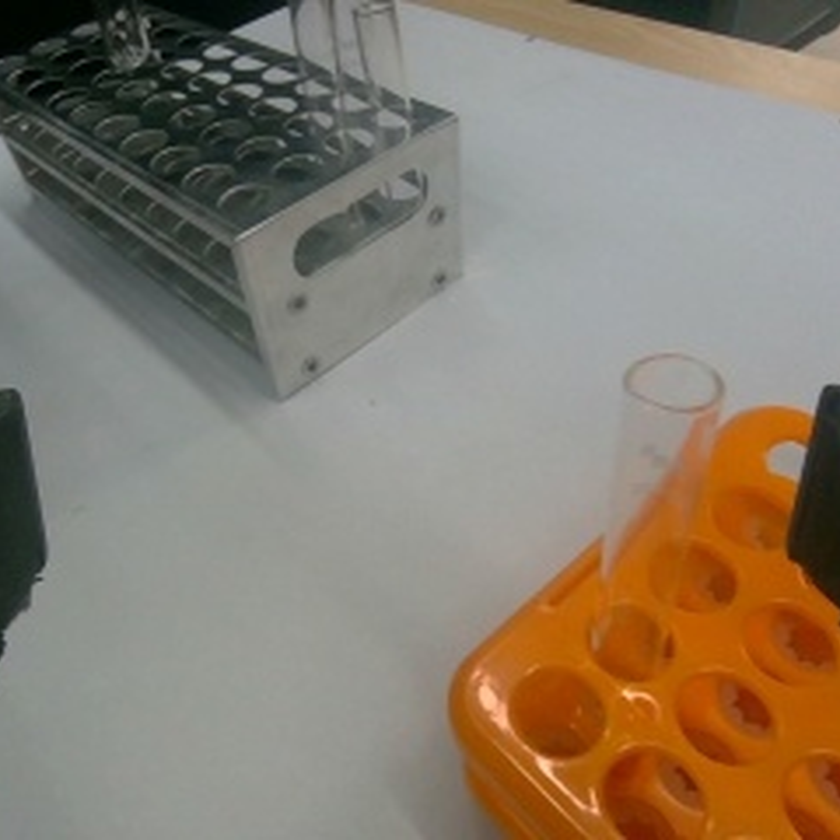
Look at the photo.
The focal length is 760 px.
The orange rack at (775, 740) needs to end up where the test tube at (673, 383) is; how far left/right, up/down and forward/back should it go by the camera's axes? Measure in cm.

2.9 left, 6.7 up, 2.3 back

For grasp planning: is the width of the test tube less than 3cm?

yep

